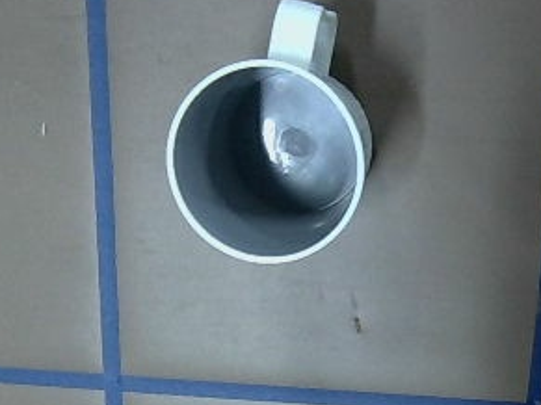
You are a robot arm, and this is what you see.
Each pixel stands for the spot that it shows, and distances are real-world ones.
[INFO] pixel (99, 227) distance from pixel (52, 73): 7.8 centimetres
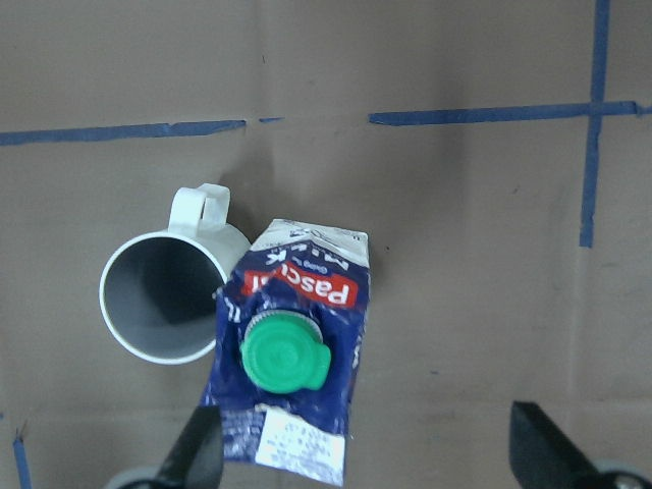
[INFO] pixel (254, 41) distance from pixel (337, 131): 9.0 centimetres
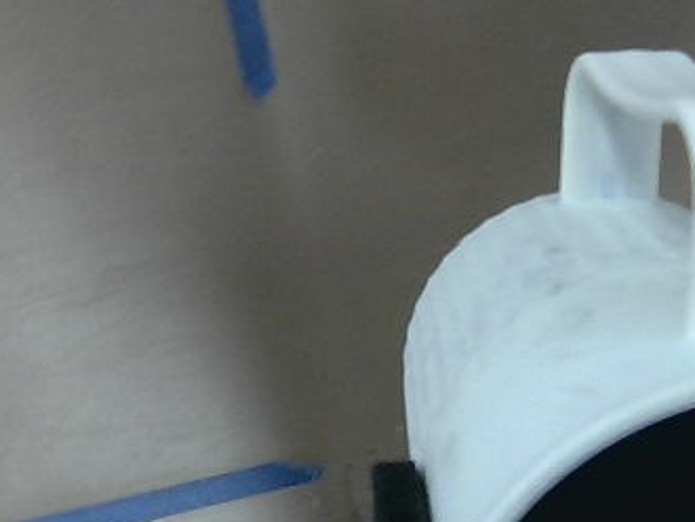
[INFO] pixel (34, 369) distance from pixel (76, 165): 6.5 centimetres
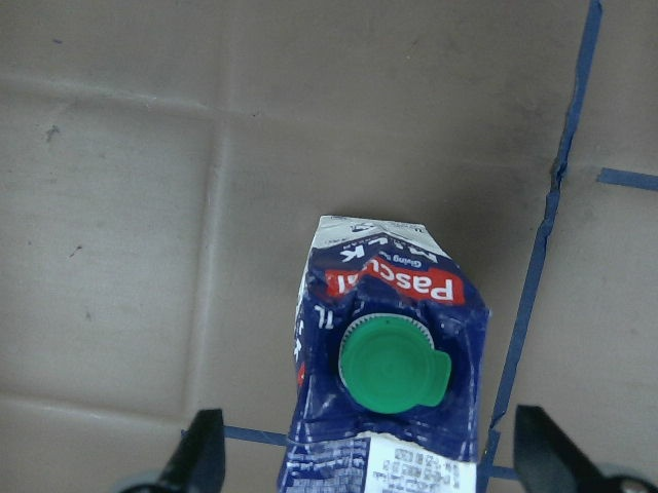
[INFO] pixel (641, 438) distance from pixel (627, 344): 8.0 centimetres
